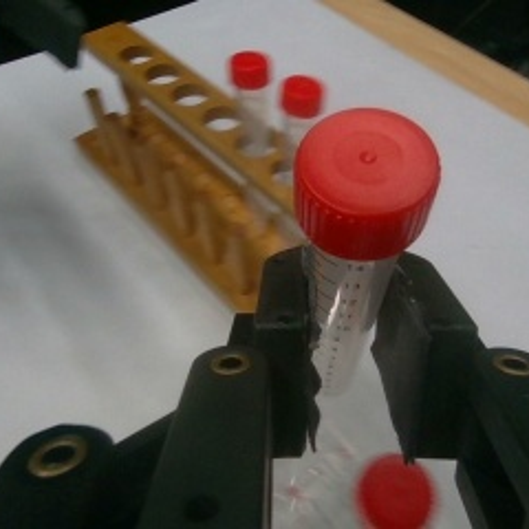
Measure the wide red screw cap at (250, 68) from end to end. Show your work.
Real size ≈ 1.9 cm
Edges: (250, 51), (250, 89)
Size in the image = 89 − 51 = 38 px
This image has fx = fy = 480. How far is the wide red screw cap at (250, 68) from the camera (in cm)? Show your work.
Distance from the camera = focal length × real size / size in the image = 480 × 1.9 / 38 = 24.0 cm
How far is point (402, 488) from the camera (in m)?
0.123
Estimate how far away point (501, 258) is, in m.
0.330
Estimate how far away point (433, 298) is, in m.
0.081
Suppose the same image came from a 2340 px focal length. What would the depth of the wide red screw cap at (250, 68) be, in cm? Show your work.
Distance from the camera = focal length × real size / size in the image = 2340 × 1.9 / 38 = 117.0 cm
